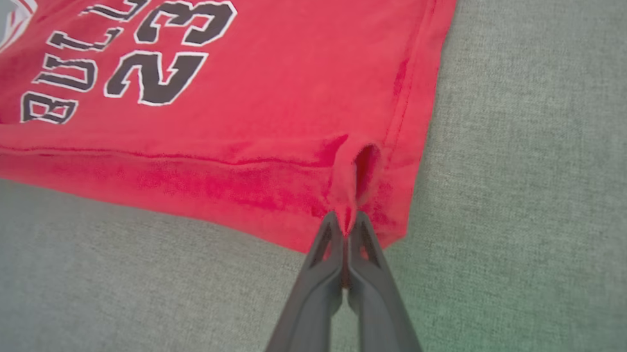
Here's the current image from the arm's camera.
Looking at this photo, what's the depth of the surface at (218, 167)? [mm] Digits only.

164

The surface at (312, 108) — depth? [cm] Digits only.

17.1

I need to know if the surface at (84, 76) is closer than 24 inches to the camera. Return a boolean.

true

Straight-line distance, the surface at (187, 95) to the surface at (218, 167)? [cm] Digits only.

6.7

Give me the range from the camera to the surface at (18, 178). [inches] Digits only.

8.8

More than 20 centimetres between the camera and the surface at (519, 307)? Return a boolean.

false

